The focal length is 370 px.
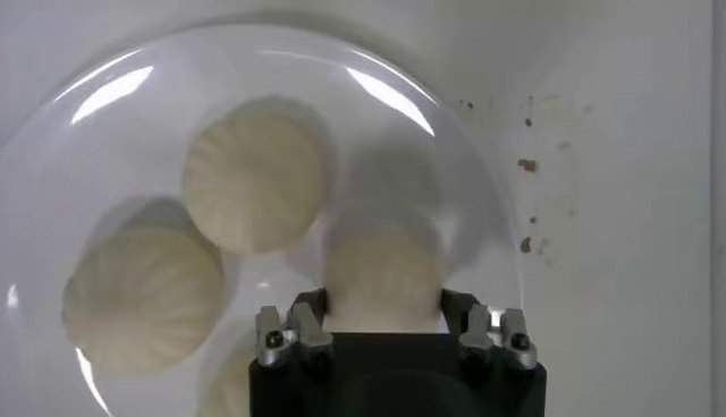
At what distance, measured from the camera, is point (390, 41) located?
0.792 ft

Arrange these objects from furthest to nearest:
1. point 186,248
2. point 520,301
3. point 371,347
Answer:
point 520,301 → point 186,248 → point 371,347

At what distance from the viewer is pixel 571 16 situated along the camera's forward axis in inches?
10.07

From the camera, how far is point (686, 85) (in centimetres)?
26.7

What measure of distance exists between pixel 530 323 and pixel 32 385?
0.301m

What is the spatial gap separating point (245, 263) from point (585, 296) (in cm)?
23.1

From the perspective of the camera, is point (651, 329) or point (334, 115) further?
point (651, 329)

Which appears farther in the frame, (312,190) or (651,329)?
(651,329)

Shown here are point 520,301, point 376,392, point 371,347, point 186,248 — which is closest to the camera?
point 376,392

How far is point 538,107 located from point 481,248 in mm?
108

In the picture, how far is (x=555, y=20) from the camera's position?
0.834ft

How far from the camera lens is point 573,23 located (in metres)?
0.256

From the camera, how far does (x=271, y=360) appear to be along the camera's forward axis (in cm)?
14.1

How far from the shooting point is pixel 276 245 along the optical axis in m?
0.216

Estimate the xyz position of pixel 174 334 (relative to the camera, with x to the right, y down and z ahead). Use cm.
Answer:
(-10.6, 6.8, 20.3)

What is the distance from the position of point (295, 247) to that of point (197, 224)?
5.8 centimetres

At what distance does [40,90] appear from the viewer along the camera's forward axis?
21.7 centimetres

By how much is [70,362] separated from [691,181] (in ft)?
1.402

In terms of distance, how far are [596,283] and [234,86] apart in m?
0.271

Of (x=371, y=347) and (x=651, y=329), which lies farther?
(x=651, y=329)

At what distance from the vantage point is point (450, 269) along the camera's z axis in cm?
24.0

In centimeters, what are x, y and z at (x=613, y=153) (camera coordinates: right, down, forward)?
(17.4, -4.0, 26.1)

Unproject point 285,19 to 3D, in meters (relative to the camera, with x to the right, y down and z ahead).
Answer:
(-0.052, -0.120, 0.233)
